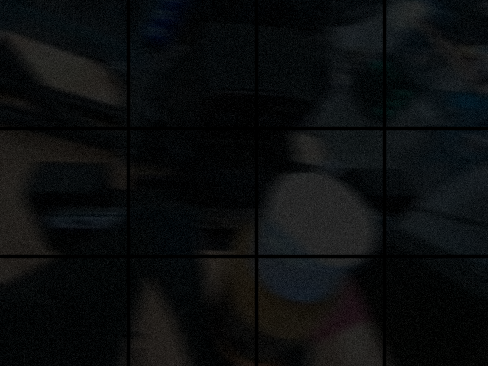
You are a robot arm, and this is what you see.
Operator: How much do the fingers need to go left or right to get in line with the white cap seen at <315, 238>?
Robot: Right 0.4 in.
